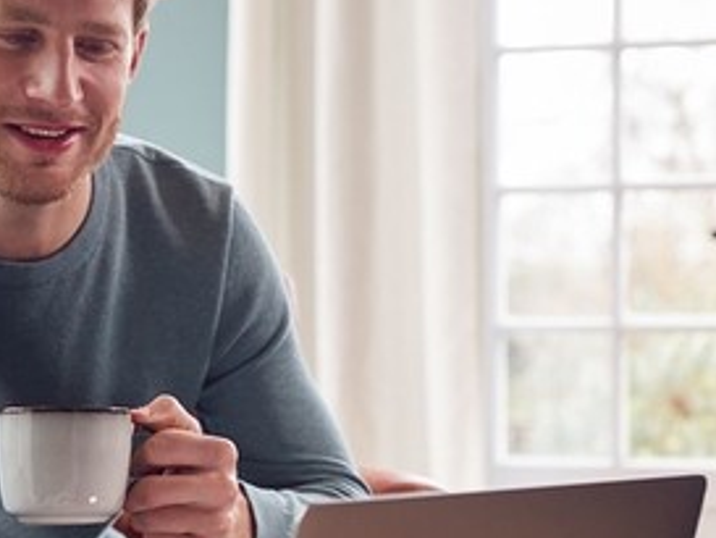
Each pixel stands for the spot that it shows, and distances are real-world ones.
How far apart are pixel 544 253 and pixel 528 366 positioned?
26cm

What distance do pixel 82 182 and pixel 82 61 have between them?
16 centimetres

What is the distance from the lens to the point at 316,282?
4424mm

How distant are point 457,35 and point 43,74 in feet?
8.34

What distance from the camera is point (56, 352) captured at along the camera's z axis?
78.0 inches

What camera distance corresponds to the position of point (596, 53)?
4.44 metres

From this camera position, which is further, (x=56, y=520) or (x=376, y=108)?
(x=376, y=108)

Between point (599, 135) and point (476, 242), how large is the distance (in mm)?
388

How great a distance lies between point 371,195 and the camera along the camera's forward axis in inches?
172

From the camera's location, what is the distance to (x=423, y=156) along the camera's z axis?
4371 mm

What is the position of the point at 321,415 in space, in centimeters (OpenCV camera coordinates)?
(-4, 16, 212)

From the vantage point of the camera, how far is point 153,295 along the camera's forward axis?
2068 millimetres

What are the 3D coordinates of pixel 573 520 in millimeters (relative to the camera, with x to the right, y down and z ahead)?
(137, 161, 1269)

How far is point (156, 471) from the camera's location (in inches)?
63.9

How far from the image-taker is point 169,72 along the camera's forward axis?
478 centimetres

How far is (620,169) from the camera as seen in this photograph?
174 inches

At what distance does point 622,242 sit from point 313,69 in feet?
2.60

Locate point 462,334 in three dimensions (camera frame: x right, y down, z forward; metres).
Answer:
(0.23, 0.14, 4.30)

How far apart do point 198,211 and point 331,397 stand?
2.21 meters
